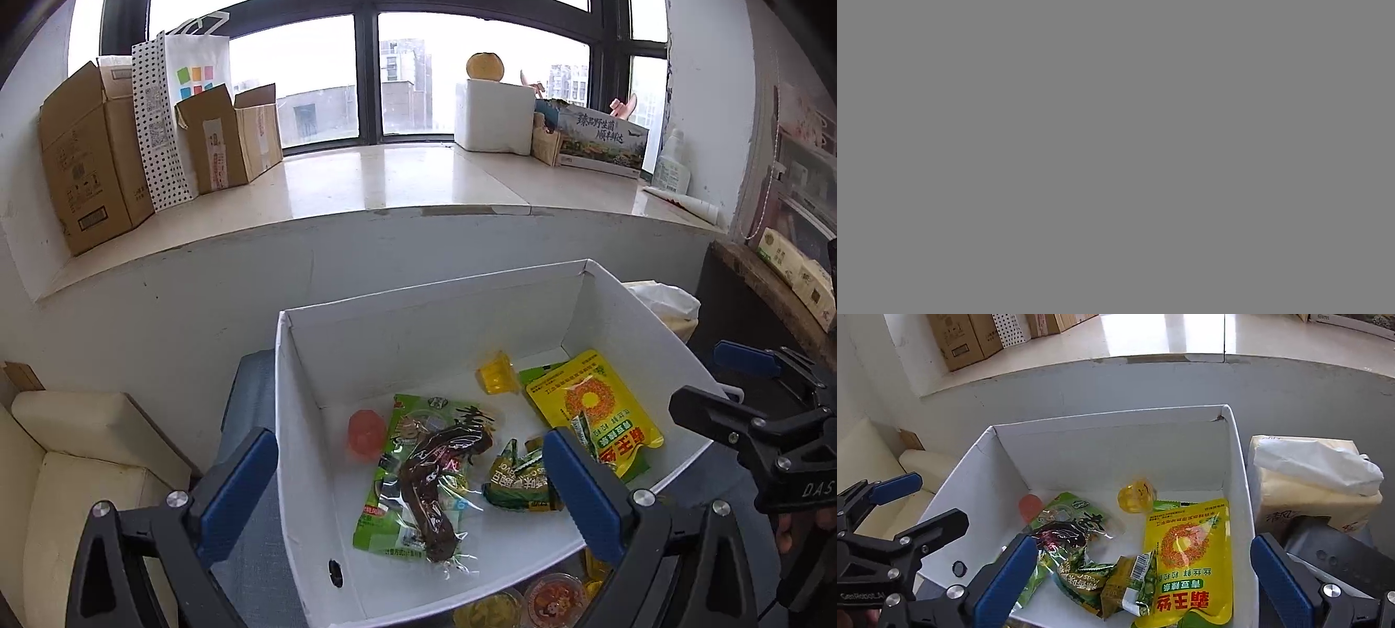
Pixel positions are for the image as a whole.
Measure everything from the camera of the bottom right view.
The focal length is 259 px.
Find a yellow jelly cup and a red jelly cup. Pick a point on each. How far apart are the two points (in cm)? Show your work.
Yellow jelly cup: at (1137, 495), depth ~ 29.6 cm
Red jelly cup: at (1029, 505), depth ~ 30.3 cm
Offset in the image plane ~ 13.7 cm
Depth offset = 30.3 - 29.6 = 0.7 cm
Total distance = sqrt(offset in the image plane**2 + depth offset**2) = sqrt(13.7**2 + 0.7**2) = 13.7 cm
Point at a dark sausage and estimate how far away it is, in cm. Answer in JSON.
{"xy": [1075, 529], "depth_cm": 26.7}
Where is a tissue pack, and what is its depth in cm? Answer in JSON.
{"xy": [1314, 482], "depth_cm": 17.5}
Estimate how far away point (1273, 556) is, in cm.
8.5
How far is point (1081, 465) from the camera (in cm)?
30.6
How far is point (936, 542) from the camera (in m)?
0.109
